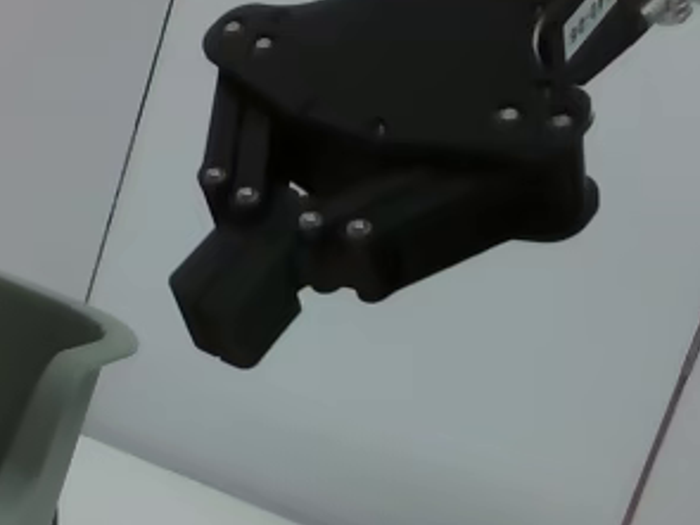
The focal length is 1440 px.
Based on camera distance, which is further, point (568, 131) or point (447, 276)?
point (447, 276)

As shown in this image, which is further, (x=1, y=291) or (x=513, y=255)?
(x=513, y=255)

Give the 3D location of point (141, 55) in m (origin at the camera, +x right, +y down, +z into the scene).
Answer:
(-0.135, -0.133, 0.940)

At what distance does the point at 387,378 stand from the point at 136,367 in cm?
17.1

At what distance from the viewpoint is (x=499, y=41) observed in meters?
0.34

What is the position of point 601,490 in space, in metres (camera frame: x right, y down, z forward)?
(0.153, 0.140, 0.889)

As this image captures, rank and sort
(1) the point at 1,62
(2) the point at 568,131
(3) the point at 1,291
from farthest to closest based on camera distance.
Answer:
1. (1) the point at 1,62
2. (3) the point at 1,291
3. (2) the point at 568,131

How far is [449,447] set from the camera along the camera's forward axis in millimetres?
910

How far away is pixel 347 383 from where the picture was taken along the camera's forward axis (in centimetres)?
92.4

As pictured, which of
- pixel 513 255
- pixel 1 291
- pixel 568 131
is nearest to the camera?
pixel 568 131

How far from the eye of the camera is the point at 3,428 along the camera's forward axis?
1.372 ft

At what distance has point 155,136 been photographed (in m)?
0.95

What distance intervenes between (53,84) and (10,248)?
3.94 inches

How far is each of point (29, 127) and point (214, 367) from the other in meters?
0.21

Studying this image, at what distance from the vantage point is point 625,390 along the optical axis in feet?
2.90

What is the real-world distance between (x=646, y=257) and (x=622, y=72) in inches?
4.30

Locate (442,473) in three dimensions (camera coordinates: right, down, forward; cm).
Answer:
(5.9, 13.4, 91.1)

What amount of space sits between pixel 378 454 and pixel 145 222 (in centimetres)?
21.6

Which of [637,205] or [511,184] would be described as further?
[637,205]

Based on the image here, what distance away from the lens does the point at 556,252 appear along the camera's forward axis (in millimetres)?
891

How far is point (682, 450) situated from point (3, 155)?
0.43m

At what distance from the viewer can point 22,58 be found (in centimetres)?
80.5

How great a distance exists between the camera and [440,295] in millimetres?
908
